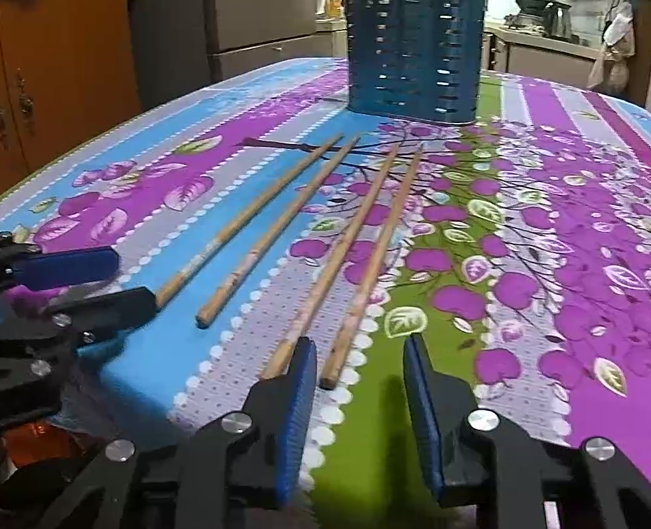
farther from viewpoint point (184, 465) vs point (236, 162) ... point (236, 162)
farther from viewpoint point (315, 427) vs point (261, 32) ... point (261, 32)
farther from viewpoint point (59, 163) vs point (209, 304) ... point (59, 163)
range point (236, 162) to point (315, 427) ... 9.6 inches
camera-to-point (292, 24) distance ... 44.5 inches
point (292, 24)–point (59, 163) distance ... 40.8 inches
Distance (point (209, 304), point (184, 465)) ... 4.3 inches
